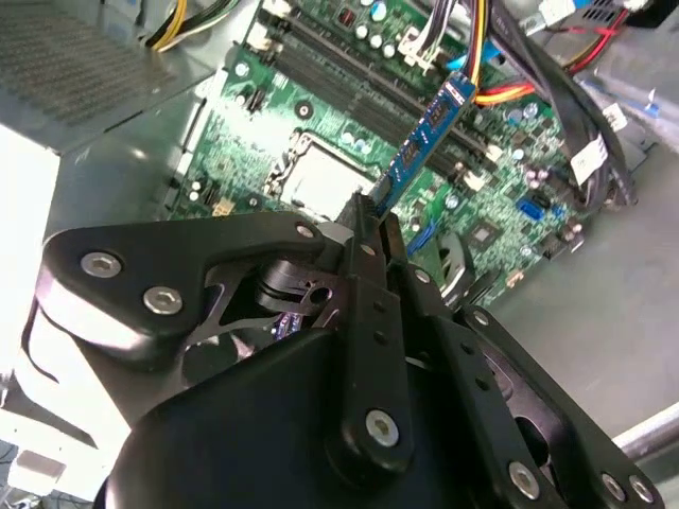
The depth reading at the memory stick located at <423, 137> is 15.4 cm.
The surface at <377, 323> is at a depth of 9.0 cm.
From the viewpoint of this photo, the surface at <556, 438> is 9.4 cm away.
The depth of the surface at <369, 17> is 22.5 cm.
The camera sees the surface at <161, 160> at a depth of 25.5 cm.
